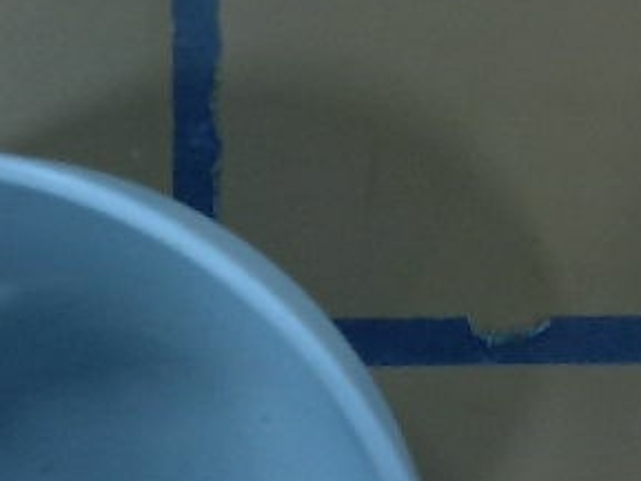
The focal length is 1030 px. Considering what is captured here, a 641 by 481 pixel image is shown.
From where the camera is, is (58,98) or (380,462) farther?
(58,98)

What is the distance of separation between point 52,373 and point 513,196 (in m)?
0.10

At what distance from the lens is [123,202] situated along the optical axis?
15.7 cm

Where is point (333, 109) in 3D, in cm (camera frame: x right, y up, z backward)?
(0.3, 2.6, -20.5)

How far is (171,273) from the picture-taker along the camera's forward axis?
0.18 metres

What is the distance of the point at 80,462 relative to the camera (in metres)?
0.20

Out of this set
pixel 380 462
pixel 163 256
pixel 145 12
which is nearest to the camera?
pixel 380 462

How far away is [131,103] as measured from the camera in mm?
205

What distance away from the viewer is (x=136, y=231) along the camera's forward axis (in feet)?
0.58

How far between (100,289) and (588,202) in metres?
0.10

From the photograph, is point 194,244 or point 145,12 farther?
point 145,12

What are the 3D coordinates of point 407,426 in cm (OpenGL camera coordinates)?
(1.8, -3.8, -21.3)

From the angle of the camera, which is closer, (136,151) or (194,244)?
(194,244)

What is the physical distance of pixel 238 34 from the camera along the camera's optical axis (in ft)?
0.67

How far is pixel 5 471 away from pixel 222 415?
4.3 centimetres

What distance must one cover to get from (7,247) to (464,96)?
3.62 inches

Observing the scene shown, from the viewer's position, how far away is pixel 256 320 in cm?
18.4

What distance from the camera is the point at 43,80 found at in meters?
0.20

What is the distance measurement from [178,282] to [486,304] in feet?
0.21

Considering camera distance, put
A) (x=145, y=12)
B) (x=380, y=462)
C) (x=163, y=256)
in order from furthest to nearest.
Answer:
(x=145, y=12) → (x=163, y=256) → (x=380, y=462)

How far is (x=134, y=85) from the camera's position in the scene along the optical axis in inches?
8.06

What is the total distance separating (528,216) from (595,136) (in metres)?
0.02

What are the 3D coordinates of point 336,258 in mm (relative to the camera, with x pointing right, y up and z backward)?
(3, -4, -209)
